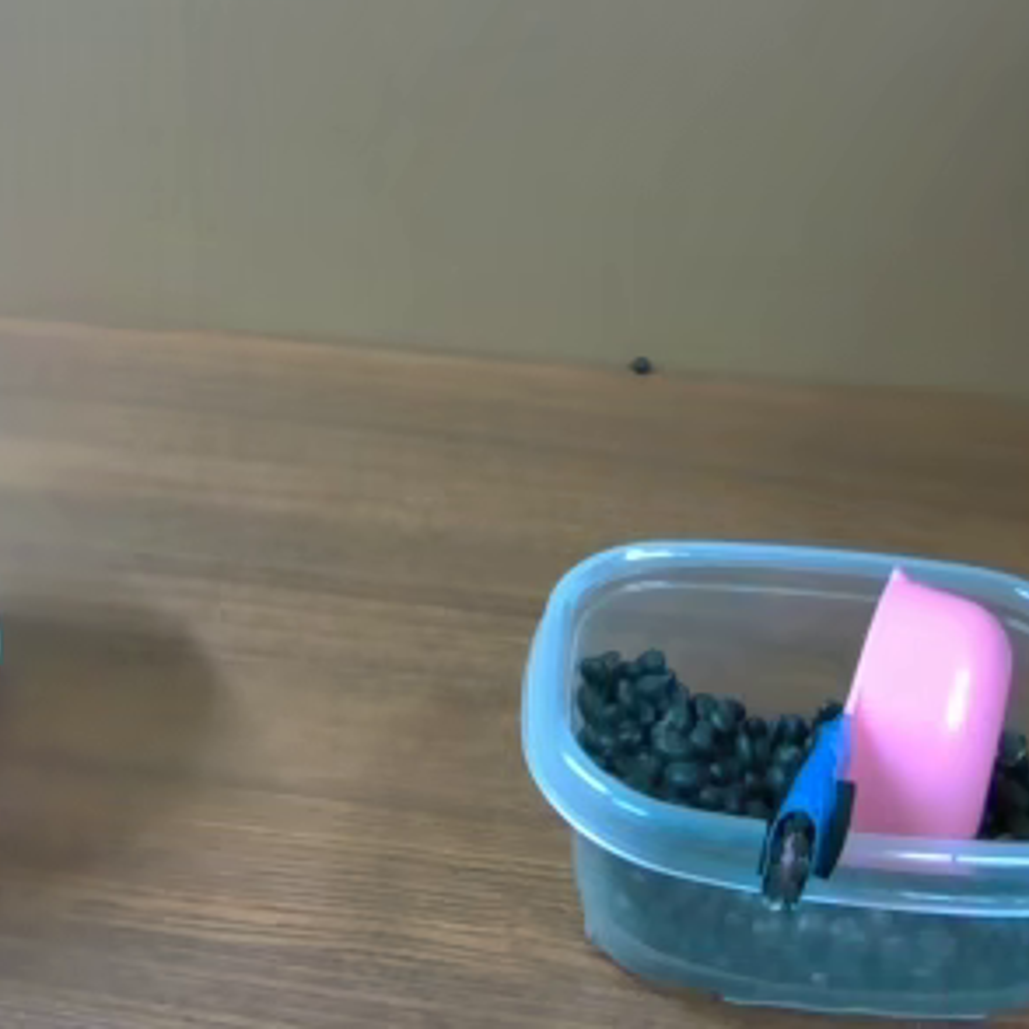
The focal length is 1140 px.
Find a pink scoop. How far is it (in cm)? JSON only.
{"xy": [925, 708], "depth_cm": 27.5}
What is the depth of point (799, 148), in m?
0.581
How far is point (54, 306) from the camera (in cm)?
64.3
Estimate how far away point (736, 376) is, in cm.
63.3
